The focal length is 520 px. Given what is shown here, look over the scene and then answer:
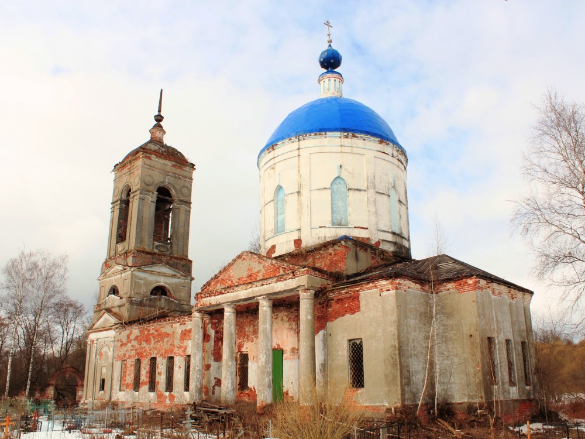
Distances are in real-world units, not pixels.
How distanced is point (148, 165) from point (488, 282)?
779 inches

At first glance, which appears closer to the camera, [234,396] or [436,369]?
[436,369]

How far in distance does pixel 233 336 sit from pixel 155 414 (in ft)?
14.6

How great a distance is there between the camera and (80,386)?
27.4m

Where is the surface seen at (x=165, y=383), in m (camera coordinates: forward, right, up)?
(20.87, -5.10, -6.55)

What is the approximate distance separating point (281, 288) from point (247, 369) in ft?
13.3

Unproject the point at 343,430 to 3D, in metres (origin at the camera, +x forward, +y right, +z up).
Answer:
(8.71, 0.85, -3.53)

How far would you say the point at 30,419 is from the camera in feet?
55.5

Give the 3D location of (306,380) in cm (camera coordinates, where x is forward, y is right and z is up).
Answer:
(1312, 36, -404)

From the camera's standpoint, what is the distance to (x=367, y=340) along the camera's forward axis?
13284mm

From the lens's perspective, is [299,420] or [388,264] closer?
[299,420]

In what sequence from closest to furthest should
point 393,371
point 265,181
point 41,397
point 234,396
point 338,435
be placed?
point 338,435 → point 393,371 → point 234,396 → point 265,181 → point 41,397

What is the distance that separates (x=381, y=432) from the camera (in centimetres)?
1021

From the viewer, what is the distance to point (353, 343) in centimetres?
1373

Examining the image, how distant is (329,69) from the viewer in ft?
69.5

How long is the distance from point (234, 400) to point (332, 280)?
489 centimetres

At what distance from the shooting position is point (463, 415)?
1229cm

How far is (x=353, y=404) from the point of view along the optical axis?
992 cm

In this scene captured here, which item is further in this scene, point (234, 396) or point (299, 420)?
point (234, 396)

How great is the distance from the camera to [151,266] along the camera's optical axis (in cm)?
2632

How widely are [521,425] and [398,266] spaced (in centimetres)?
520

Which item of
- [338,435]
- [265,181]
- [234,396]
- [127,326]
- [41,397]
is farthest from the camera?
[41,397]

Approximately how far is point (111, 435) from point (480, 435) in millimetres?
9384
